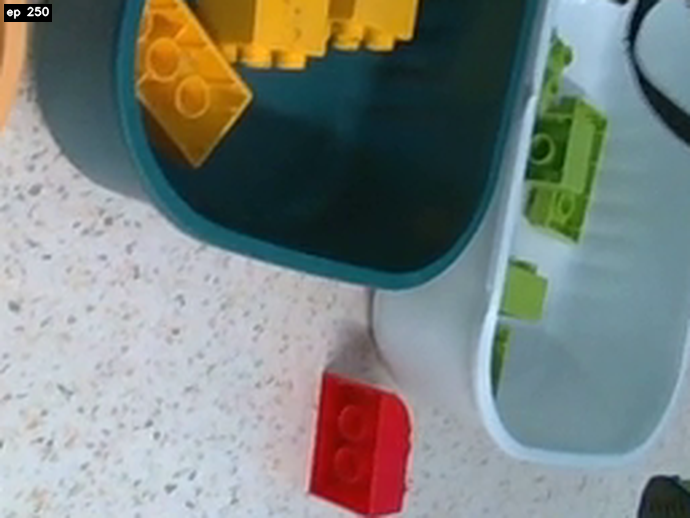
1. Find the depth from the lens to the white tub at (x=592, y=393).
47.9 cm
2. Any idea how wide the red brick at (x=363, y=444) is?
3.9 cm
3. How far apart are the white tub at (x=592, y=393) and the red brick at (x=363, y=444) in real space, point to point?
14.5 cm
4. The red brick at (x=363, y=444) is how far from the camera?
39.2 cm
